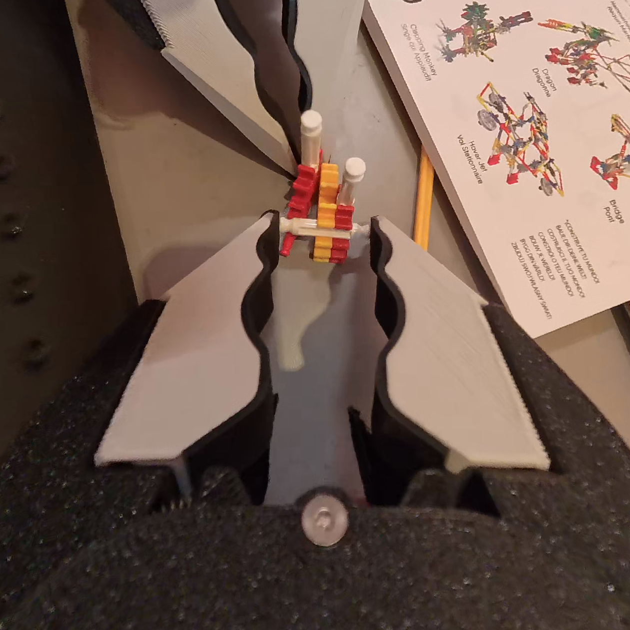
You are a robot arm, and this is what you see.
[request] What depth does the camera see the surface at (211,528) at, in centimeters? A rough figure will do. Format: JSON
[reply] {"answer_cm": 5}
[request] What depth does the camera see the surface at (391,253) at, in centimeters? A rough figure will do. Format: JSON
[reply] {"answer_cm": 11}
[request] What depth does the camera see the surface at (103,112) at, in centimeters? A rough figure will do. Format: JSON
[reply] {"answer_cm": 16}
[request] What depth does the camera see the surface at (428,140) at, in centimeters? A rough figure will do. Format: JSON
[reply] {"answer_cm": 15}
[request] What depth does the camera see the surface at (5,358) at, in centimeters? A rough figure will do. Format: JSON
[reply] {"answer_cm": 13}
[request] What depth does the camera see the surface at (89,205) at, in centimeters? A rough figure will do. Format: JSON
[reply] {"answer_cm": 14}
